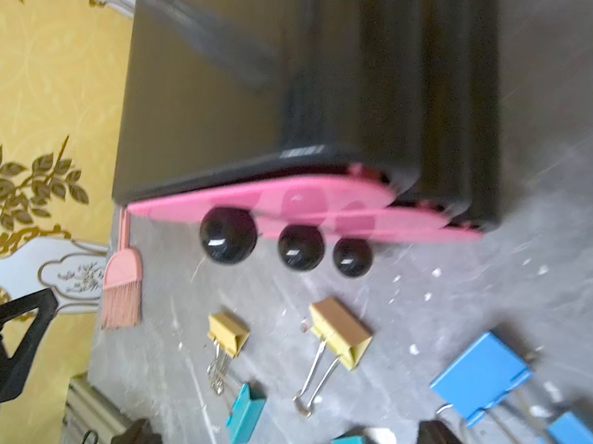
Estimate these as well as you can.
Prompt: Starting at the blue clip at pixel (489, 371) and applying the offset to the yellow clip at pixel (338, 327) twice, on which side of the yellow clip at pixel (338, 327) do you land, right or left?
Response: left

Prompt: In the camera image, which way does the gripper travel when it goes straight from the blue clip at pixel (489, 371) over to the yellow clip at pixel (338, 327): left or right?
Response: left

